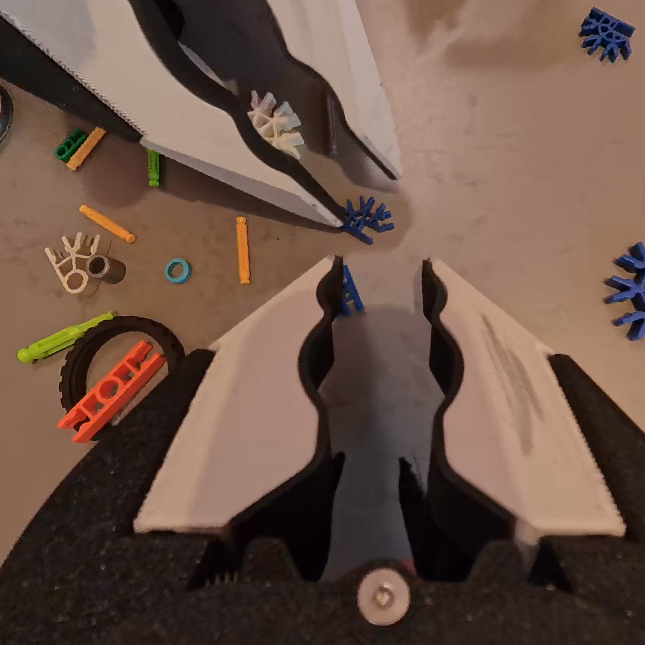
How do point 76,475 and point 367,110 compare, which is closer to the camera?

Pretty sure it's point 76,475.

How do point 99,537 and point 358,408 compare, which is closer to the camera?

Pretty sure it's point 99,537.

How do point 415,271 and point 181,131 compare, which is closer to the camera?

Pretty sure it's point 181,131.

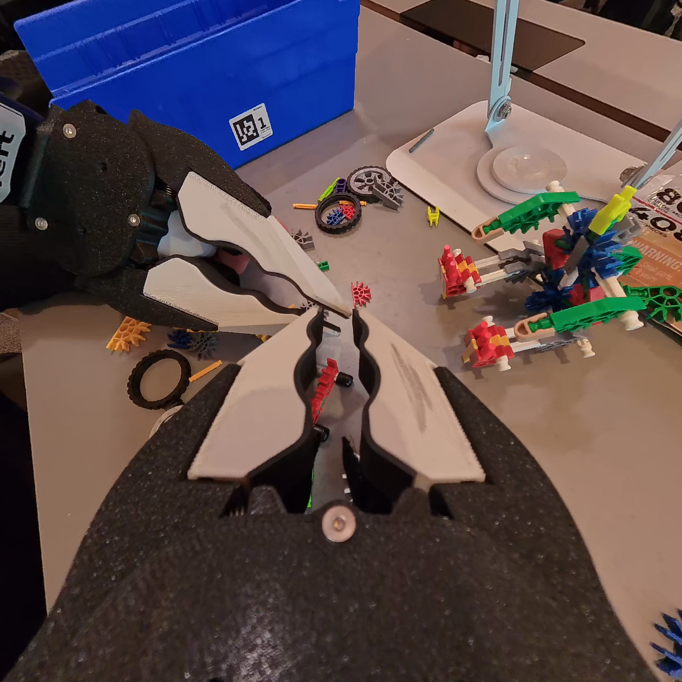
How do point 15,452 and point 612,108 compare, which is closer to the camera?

Pretty sure it's point 15,452.

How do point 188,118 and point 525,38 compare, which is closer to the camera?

Pretty sure it's point 188,118.

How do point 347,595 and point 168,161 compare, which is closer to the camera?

Pretty sure it's point 347,595.

